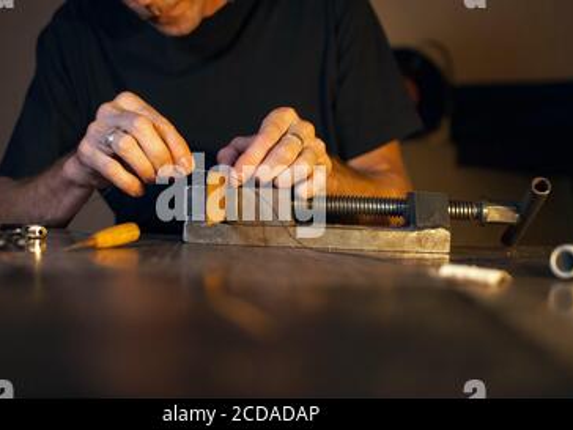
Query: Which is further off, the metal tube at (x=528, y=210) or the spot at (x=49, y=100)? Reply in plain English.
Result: Looking at the metal tube at (x=528, y=210) and the spot at (x=49, y=100), the one further back is the spot at (x=49, y=100).
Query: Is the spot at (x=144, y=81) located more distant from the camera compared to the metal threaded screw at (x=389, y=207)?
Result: yes
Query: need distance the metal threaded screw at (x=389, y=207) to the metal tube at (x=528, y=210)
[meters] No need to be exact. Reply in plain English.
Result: distance from the metal threaded screw at (x=389, y=207) to the metal tube at (x=528, y=210) is roughly 0.13 meters
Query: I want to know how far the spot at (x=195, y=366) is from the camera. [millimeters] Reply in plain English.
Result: The distance between the lens and the spot at (x=195, y=366) is 596 millimeters.
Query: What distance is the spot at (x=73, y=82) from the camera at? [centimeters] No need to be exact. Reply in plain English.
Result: Looking through the camera, the spot at (x=73, y=82) is about 141 centimeters away.
